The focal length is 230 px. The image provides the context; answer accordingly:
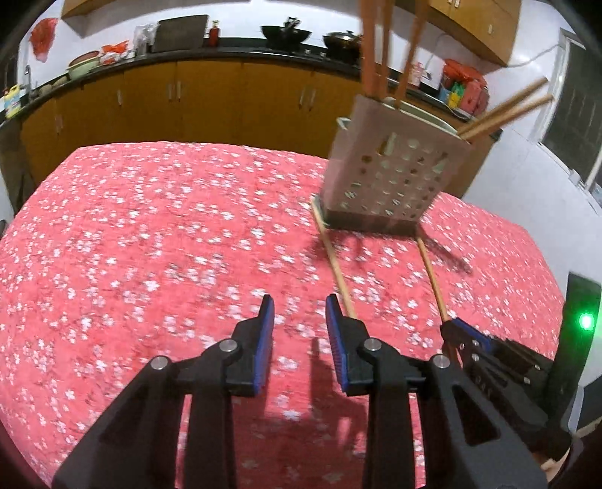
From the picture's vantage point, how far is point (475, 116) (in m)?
1.26

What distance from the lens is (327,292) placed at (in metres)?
0.19

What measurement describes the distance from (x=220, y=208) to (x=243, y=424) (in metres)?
0.20

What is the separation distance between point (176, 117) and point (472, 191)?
229.2cm

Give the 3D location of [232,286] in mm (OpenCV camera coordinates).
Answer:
(-54, 33, 179)

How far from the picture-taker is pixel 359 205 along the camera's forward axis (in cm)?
23.1

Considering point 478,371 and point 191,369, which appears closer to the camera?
point 191,369

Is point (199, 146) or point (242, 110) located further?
point (242, 110)

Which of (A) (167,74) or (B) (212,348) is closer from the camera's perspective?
(B) (212,348)

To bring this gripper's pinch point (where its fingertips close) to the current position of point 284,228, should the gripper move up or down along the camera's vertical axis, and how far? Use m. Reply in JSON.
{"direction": "up", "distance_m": 0.052}

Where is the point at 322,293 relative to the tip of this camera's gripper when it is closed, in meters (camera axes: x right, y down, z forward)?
(0.019, 0.005, 0.061)

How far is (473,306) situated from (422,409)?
0.23 meters

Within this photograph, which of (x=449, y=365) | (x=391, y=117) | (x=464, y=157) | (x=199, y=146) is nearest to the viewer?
(x=449, y=365)

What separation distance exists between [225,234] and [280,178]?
120 millimetres

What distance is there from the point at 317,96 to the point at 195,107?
2.253ft

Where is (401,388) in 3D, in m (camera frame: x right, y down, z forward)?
(0.031, 0.044, 0.056)

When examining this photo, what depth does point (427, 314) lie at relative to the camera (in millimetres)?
196

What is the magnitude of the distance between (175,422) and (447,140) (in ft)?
0.86

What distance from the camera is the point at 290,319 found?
170 millimetres

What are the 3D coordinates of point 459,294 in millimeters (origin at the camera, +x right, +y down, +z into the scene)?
(188, 58, 223)

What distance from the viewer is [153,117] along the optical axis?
101.9cm

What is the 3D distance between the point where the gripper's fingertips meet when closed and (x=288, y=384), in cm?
6.0

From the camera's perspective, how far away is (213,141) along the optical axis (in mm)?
1229

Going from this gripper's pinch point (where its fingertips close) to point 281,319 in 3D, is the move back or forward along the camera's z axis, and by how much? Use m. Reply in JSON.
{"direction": "forward", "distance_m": 0.039}

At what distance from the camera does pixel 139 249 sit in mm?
177

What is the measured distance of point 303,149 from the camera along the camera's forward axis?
134.5cm

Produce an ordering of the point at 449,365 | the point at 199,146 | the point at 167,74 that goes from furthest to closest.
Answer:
the point at 167,74 > the point at 199,146 > the point at 449,365
